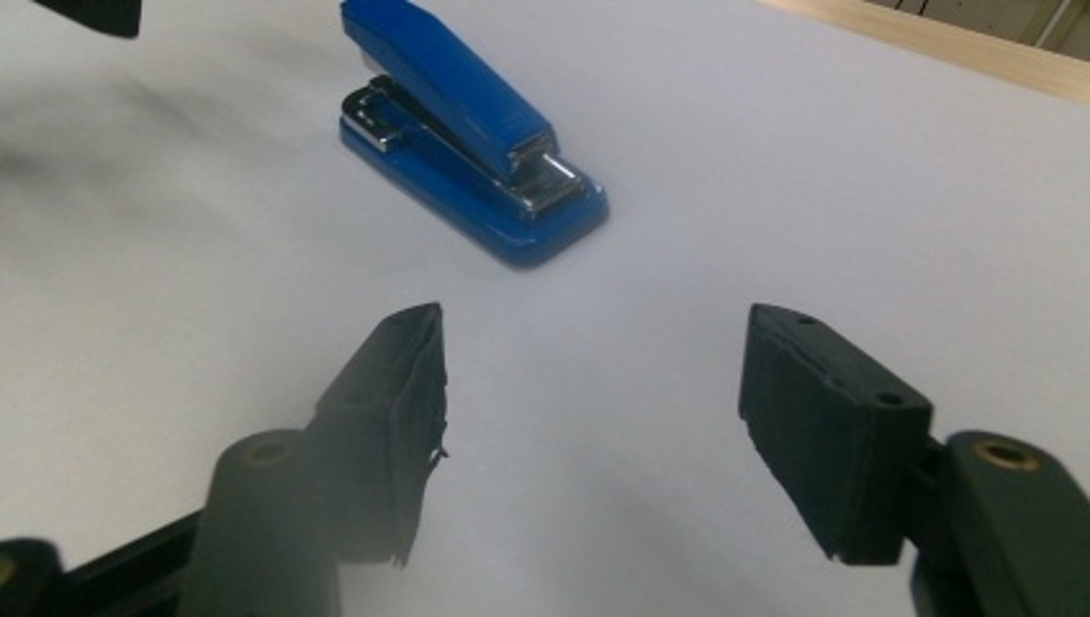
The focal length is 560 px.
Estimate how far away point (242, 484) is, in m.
0.061
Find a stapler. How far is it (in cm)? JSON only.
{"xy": [440, 124], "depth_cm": 22.0}
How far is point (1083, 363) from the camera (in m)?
0.166
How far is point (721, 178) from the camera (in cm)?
23.0
